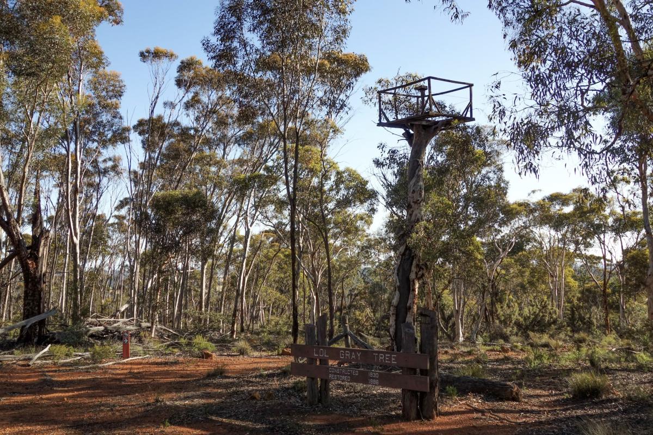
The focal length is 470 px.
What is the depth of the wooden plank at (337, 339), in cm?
890.2
